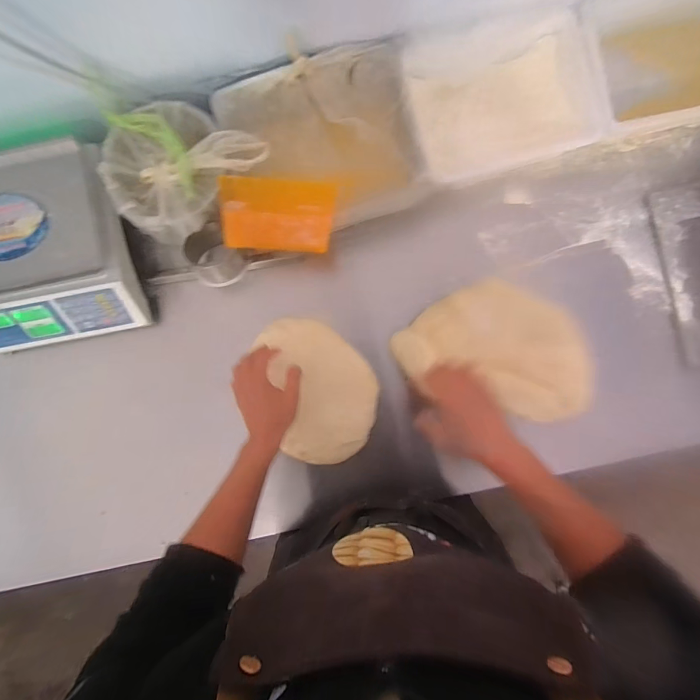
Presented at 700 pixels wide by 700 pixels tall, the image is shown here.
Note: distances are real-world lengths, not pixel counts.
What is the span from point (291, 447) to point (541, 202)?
26.66 inches

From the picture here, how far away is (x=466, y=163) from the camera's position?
695 millimetres

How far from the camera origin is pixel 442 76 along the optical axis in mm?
641

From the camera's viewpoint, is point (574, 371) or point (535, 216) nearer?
point (574, 371)

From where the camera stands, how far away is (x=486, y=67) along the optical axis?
0.654 meters

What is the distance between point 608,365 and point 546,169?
0.409m

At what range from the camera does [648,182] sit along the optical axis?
71.6cm

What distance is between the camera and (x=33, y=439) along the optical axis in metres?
1.139

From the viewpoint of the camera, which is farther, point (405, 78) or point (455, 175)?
point (455, 175)

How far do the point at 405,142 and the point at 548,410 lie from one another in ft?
1.762

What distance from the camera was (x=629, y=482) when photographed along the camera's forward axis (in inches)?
65.57

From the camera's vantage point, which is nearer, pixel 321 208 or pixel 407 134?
pixel 321 208

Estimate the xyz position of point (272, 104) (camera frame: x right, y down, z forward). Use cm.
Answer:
(-13.2, -42.2, 62.9)

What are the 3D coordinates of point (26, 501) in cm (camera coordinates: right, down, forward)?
(-102.7, 48.2, 118.5)

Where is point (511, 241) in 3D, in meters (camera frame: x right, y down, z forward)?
(0.320, -0.214, 0.722)

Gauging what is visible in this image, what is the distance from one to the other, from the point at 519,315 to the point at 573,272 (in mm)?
226

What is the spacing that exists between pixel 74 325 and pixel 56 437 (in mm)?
726

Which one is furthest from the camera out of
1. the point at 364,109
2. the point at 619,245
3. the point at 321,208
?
the point at 619,245

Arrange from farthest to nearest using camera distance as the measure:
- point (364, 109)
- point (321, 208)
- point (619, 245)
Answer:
point (619, 245) > point (364, 109) > point (321, 208)

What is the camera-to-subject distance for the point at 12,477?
1138mm

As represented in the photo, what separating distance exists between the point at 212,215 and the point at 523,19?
63.9 cm

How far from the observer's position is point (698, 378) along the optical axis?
725 mm

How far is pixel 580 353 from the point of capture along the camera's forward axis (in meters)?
0.620
